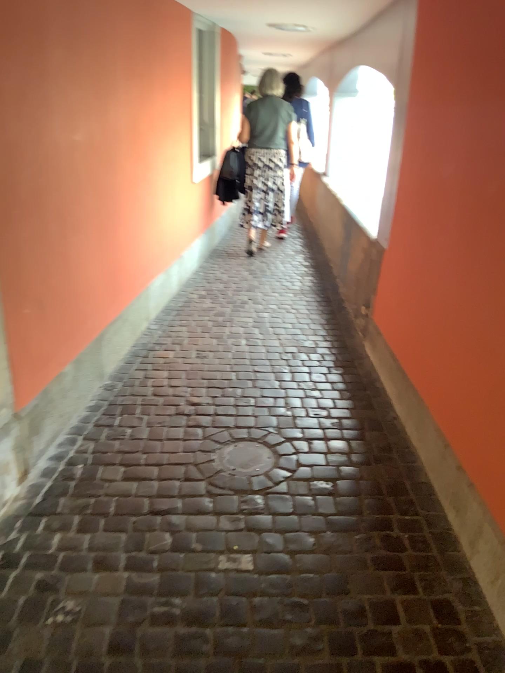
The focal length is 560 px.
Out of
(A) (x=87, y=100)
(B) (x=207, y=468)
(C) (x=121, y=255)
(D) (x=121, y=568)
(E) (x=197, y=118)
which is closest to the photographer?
(D) (x=121, y=568)

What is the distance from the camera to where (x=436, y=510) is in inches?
82.5

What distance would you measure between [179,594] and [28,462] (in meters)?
0.88

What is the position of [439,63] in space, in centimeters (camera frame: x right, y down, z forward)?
(76, -108, 226)

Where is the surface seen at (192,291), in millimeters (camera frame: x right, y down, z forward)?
(-459, -288, 4305)

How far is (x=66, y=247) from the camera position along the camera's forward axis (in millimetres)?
2473

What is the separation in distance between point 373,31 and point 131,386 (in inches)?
103

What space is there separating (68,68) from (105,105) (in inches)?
17.2

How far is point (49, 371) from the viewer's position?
2377 mm

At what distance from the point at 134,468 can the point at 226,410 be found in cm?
59

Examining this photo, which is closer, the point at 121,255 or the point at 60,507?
the point at 60,507

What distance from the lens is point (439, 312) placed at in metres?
2.20

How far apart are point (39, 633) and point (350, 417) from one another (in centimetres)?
161

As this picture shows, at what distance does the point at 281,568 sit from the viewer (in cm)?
184

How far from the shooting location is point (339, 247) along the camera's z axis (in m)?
4.43

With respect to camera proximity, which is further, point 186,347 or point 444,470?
point 186,347

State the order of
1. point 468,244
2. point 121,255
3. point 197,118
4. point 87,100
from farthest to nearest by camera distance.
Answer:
point 197,118
point 121,255
point 87,100
point 468,244

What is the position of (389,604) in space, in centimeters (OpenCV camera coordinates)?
(43, 85, 172)

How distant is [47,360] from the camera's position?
2.35 m

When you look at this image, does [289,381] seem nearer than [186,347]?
Yes

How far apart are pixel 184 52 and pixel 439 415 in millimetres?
3411

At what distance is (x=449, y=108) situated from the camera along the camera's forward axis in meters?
2.13

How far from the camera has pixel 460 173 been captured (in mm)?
2023
